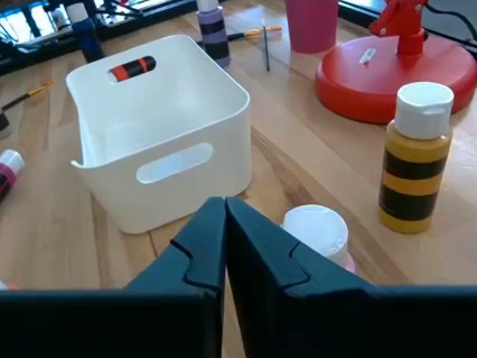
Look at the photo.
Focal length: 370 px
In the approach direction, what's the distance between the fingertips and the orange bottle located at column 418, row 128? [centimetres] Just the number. 9.3
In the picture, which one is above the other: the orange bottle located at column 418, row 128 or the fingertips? the orange bottle located at column 418, row 128
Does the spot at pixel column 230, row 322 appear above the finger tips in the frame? no
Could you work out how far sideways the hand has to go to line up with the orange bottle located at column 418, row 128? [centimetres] right 11.0
